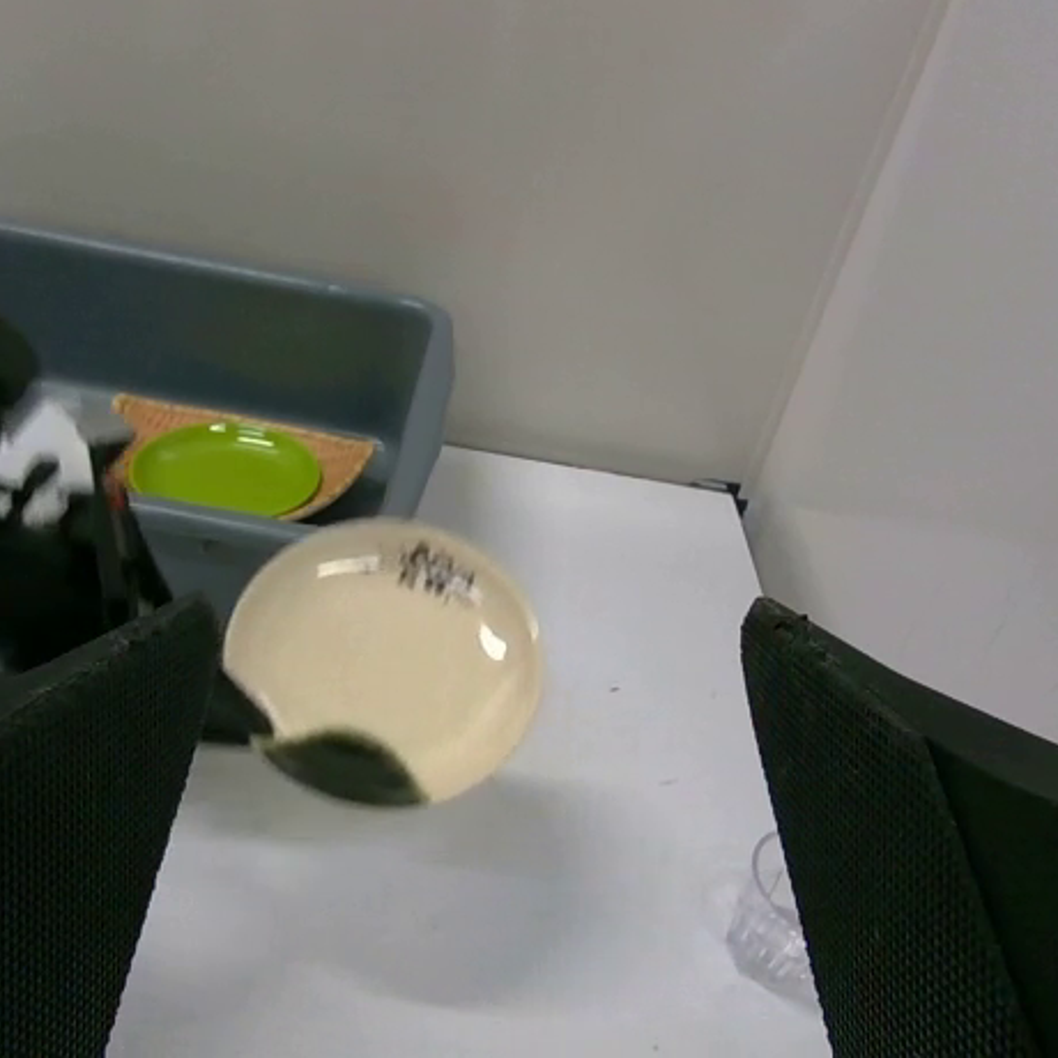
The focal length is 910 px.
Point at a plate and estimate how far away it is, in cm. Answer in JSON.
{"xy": [382, 633], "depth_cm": 44.9}
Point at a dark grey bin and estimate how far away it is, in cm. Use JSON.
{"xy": [316, 355], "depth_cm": 82.9}
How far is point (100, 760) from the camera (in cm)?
10.8
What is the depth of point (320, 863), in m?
0.508
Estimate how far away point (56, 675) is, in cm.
10.6
